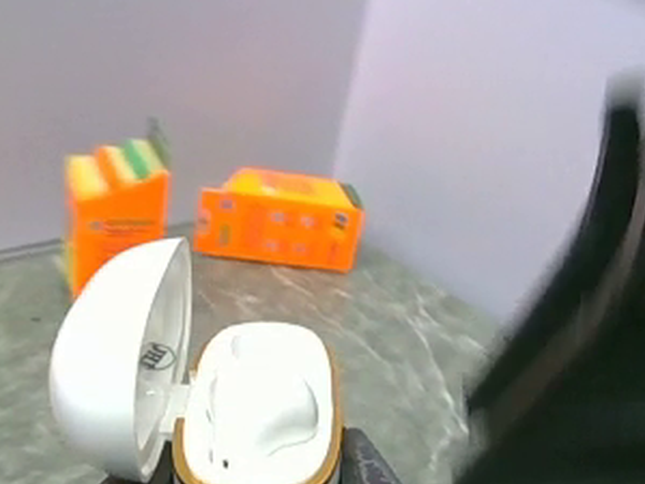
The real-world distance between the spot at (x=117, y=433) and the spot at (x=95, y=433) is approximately 0.3 centimetres.
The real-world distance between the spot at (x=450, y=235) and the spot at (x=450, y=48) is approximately 19.3 centimetres.
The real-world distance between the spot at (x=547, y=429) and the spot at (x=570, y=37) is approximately 63.9 centimetres.
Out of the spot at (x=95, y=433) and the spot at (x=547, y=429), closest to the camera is the spot at (x=95, y=433).
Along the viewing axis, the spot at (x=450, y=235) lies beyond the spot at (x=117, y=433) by 82.7 centimetres.
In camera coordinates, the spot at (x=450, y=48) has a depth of 89.1 centimetres.
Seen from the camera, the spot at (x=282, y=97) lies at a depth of 93.9 centimetres.
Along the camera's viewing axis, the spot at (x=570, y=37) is 79.7 centimetres out.
